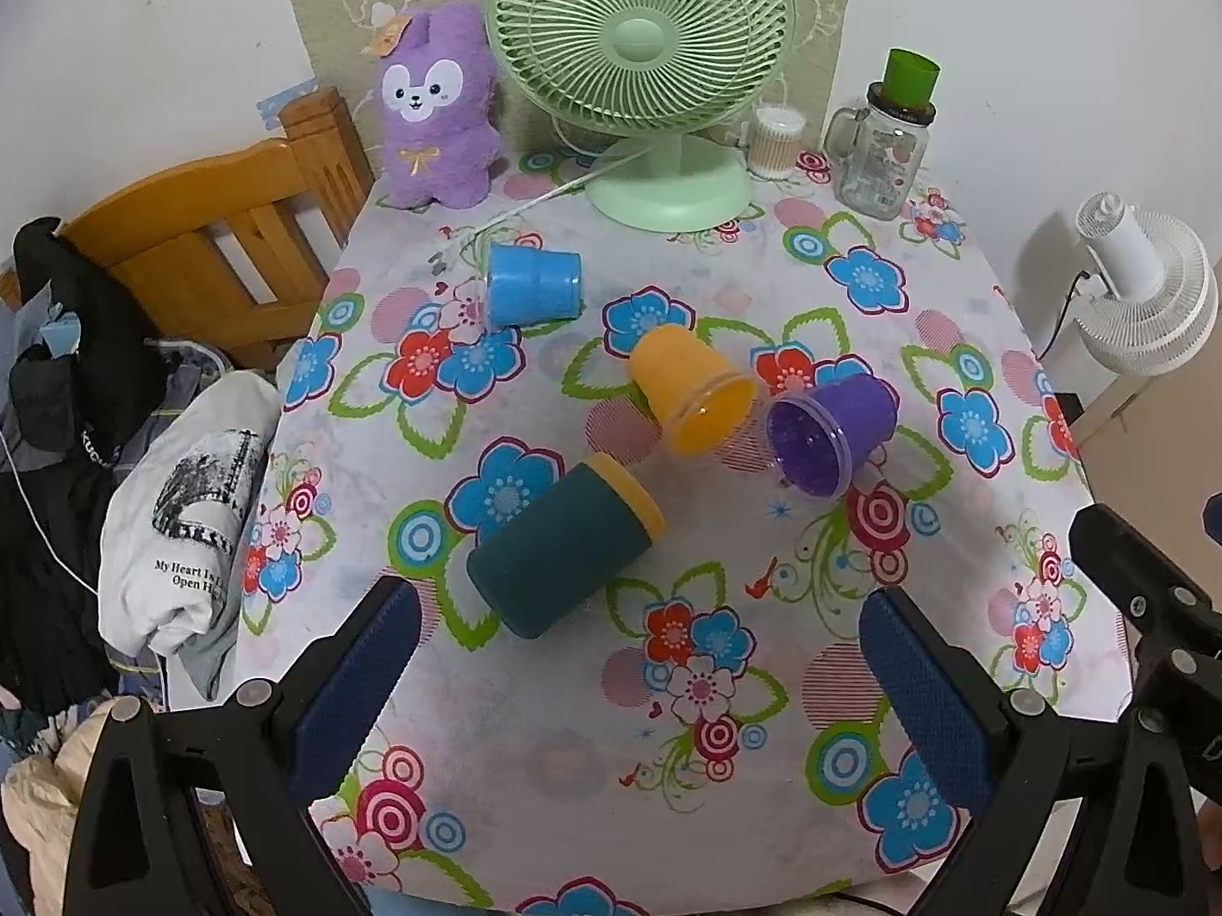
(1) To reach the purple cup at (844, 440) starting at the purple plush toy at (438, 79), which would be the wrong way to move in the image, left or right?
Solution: left
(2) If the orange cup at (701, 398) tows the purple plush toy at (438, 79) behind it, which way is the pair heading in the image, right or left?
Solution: right
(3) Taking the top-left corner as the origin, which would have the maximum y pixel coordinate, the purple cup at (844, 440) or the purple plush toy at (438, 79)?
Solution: the purple cup
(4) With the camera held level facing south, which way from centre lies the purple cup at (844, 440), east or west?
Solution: west
